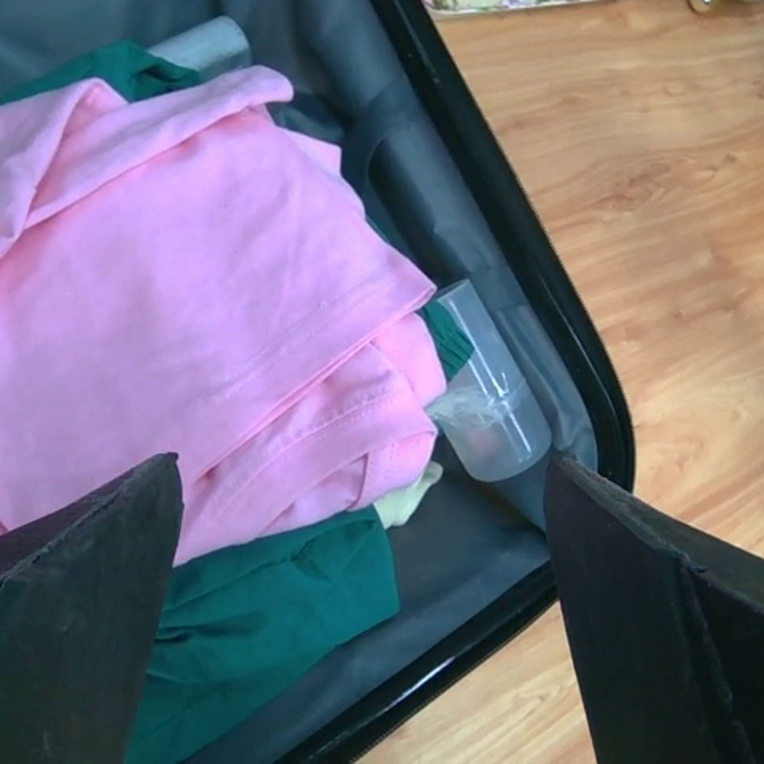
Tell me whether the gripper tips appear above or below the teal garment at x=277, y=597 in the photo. The gripper tips appear above the teal garment at x=277, y=597 in the photo.
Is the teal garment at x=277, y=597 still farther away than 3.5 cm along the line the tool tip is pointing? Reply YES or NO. NO.
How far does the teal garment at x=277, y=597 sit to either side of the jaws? Compared with the fingertips, the teal garment at x=277, y=597 sits off to the side by 3 cm left.
